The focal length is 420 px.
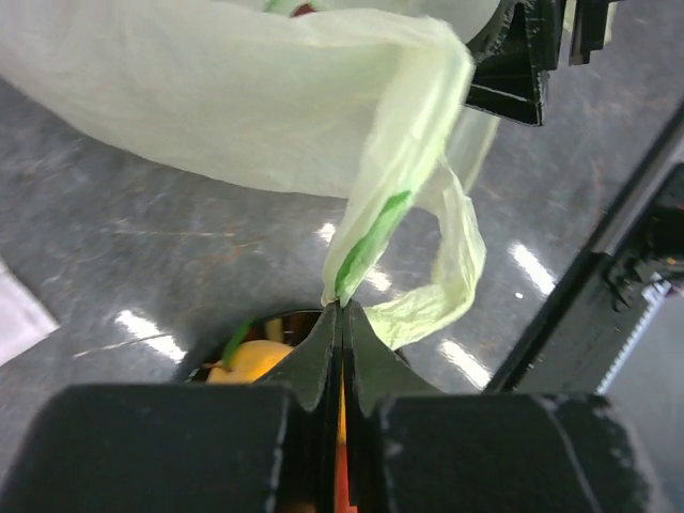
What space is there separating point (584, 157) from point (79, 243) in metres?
0.509

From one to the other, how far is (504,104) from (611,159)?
0.353 meters

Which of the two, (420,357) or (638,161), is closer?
(420,357)

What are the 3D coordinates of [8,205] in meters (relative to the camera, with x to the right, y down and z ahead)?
(-0.226, -0.035, 0.275)

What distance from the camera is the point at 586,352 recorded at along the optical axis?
19.93 inches

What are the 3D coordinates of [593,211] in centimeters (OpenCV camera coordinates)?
(29.1, -5.6, 49.3)

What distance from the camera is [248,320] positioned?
0.345 meters

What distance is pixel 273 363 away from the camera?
0.282m

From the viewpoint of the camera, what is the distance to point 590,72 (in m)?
0.470

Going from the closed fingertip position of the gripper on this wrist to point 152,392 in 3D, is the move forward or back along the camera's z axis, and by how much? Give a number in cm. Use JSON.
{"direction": "back", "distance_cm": 11.5}

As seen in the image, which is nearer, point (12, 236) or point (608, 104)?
point (12, 236)

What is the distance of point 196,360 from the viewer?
0.332 meters

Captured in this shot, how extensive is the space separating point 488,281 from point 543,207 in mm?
107

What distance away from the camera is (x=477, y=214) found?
0.426 metres

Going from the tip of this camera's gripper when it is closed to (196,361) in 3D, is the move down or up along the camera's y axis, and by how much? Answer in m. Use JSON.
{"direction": "down", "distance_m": 0.064}

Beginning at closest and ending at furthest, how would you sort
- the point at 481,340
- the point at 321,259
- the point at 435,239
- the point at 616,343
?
the point at 321,259
the point at 435,239
the point at 481,340
the point at 616,343

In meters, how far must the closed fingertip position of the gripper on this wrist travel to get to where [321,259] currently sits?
0.218

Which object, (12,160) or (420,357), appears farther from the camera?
(420,357)

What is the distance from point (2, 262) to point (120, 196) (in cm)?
8.5

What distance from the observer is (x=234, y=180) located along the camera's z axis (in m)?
0.319

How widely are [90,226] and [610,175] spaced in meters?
0.545

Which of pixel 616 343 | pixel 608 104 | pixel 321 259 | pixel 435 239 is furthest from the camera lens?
pixel 616 343

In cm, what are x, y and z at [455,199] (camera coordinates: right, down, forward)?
(4.6, -2.5, 17.8)

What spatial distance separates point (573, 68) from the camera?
460mm

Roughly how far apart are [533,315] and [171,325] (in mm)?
377

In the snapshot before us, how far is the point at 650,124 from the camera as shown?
520 mm

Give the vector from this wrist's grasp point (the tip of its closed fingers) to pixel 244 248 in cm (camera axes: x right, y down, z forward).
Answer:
(-8.2, -2.6, 18.9)
